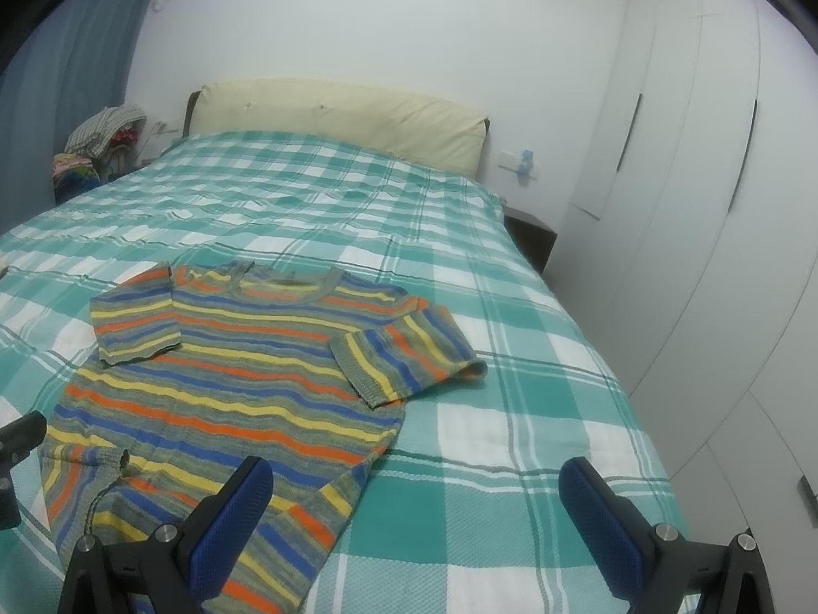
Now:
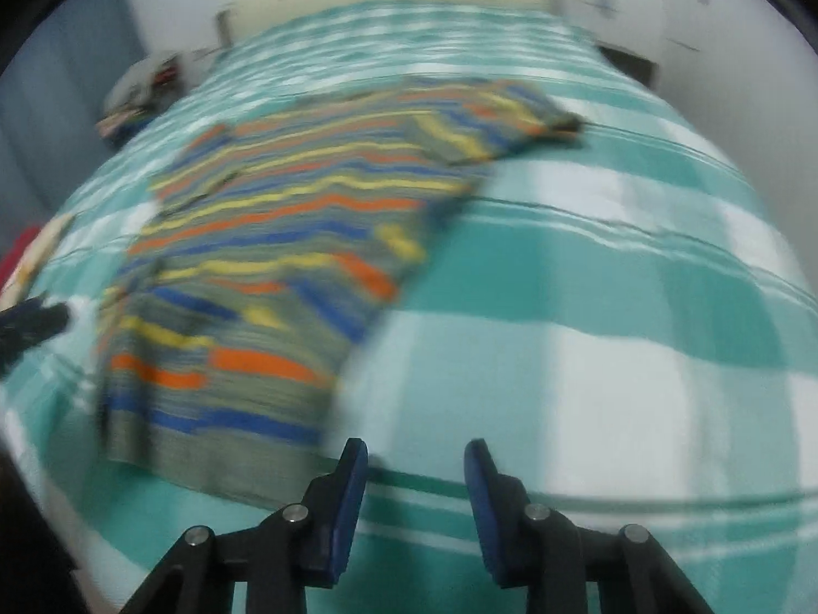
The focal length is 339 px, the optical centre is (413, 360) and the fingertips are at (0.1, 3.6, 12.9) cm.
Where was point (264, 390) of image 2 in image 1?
[244, 612]
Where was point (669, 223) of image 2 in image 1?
[537, 460]
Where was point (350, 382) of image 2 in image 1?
[309, 608]
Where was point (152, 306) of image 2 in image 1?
[125, 506]
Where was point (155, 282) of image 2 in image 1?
[121, 475]
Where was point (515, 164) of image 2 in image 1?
[423, 406]
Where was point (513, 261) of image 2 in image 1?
[417, 514]
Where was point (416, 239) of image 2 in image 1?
[349, 498]
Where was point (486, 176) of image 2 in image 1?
[400, 424]
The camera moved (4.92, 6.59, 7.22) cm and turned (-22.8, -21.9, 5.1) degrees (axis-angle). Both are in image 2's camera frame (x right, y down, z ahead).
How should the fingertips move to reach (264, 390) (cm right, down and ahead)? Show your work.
Same point in image 1: (244, 612)
Lens distortion: too large to triangulate
Depth ≈ 14.6 cm
Right of the camera ≈ -6.9 cm
Down from the camera ≈ 1.4 cm
From the fingertips = (right, down, depth) − fingertips = (-6.9, 1.4, 14.6) − (0.1, 3.6, 12.9) = (-7.0, -2.2, 1.7) cm
Would closing now pinch that exact spot? no
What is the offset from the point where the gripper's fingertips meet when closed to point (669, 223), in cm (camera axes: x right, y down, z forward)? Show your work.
Same point in image 1: (537, 460)
Lens distortion: too large to triangulate
Depth ≈ 17.4 cm
Right of the camera ≈ 18.2 cm
Down from the camera ≈ -9.7 cm
From the fingertips = (right, down, depth) − fingertips = (18.2, -9.7, 17.4) − (0.1, 3.6, 12.9) = (18.1, -13.3, 4.5) cm
Would closing now pinch that exact spot? no
